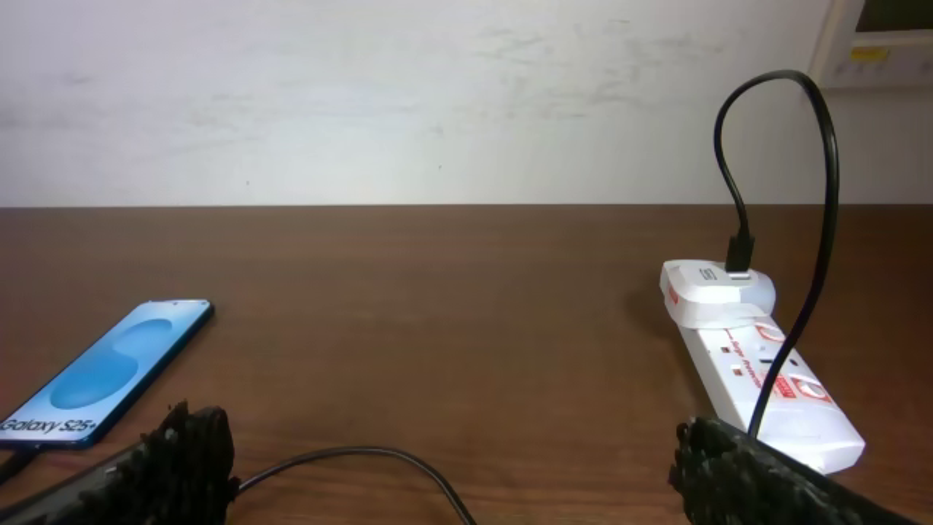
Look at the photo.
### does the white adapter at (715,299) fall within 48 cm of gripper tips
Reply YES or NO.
YES

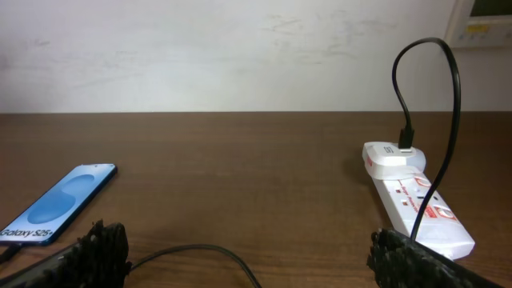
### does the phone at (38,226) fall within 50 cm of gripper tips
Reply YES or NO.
YES

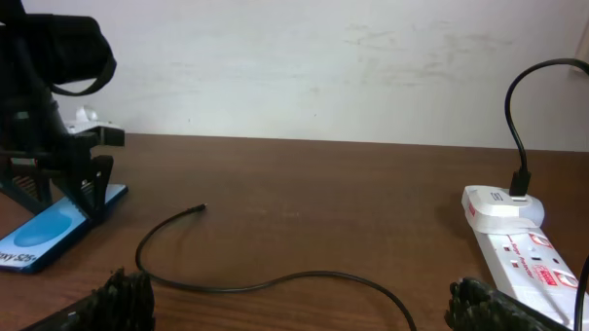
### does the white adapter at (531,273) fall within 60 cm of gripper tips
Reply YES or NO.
YES

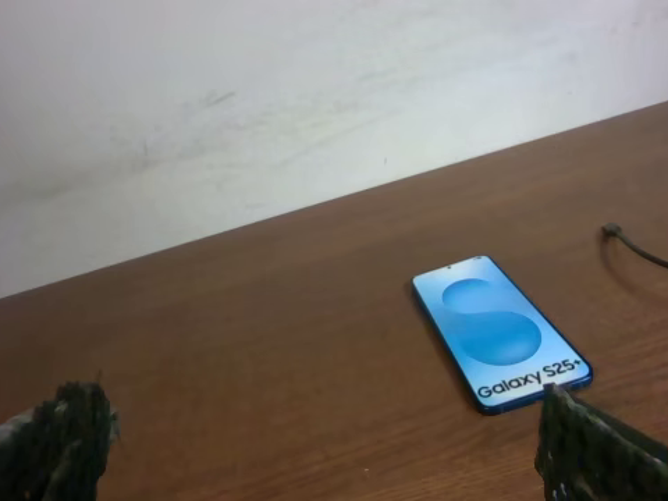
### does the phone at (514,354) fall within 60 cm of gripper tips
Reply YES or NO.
YES

